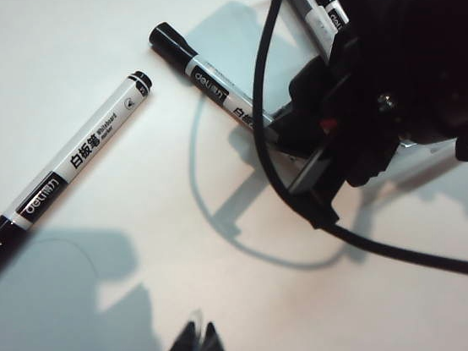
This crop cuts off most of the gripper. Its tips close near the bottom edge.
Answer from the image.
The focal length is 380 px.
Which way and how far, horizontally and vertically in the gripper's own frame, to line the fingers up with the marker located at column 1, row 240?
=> Left: 112 millimeters; down: 41 millimeters
